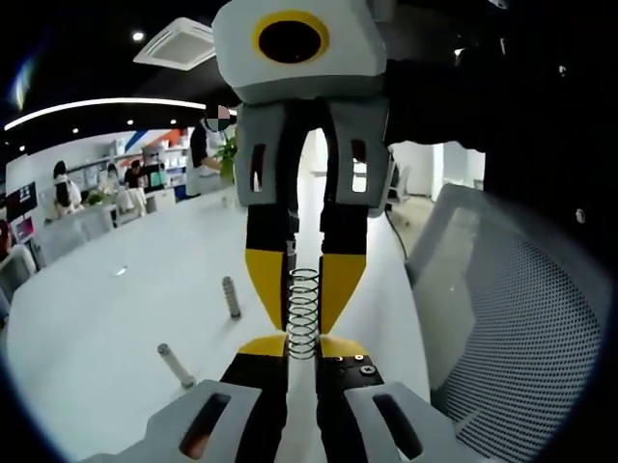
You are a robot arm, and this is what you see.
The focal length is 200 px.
Q1. distance from camera to point (299, 76)?
A1. 7.2 cm

Q2. What's the distance to point (267, 325) from the camera position?
A2. 22.6 cm

Q3. camera to point (346, 129) distance pls
A3. 9.2 cm

Q4. I need to know which of point (174, 172) and point (429, 284) is farther from the camera.
A4. Point (174, 172)

Q5. What's the camera depth reading for point (251, 137)?
A5. 9.9 cm

Q6. From the camera, how far is point (186, 318)?
A6. 22.6 cm

